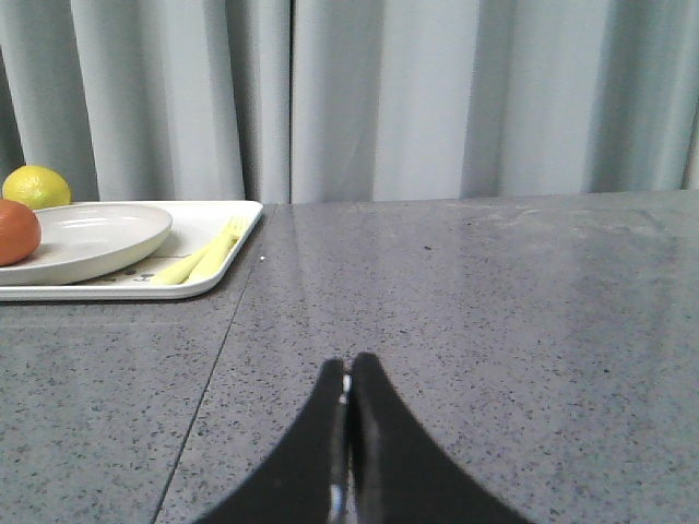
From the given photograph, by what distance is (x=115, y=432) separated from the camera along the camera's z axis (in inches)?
11.14

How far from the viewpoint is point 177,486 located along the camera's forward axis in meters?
0.246

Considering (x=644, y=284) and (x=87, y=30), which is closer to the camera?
(x=644, y=284)

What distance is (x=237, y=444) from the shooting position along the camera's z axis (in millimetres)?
271

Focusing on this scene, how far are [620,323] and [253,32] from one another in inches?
20.36

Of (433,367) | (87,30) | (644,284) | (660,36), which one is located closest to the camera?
(433,367)

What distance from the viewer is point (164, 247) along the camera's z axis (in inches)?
21.74

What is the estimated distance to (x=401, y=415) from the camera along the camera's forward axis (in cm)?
8.7

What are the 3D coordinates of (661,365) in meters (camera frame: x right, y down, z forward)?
(0.191, 0.070, 0.330)

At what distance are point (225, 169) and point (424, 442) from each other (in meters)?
0.659

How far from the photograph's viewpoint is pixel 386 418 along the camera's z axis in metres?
0.086

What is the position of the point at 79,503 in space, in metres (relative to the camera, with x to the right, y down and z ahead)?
(-0.117, 0.112, 0.238)

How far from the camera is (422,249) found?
0.536m

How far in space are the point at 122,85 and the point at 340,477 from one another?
2.331ft

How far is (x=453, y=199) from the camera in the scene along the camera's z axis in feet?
2.395

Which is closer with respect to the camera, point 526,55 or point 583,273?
point 583,273

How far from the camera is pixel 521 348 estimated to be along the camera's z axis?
1.155 feet

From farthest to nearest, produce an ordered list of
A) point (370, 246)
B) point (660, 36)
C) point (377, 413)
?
1. point (660, 36)
2. point (370, 246)
3. point (377, 413)

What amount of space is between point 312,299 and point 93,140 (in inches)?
16.88

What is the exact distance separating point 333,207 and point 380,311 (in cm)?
30.9

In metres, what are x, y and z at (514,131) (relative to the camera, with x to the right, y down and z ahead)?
(0.226, -0.158, 0.724)

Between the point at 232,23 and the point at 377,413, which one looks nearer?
the point at 377,413

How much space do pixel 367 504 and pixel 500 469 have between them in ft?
0.695
